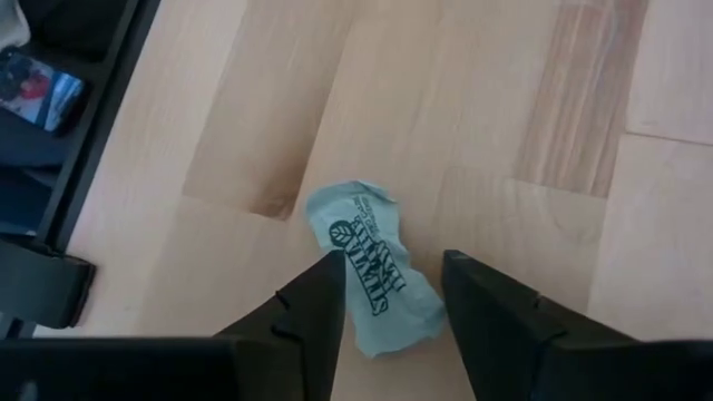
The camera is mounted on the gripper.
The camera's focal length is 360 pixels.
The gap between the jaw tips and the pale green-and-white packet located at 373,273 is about 0.3 in.
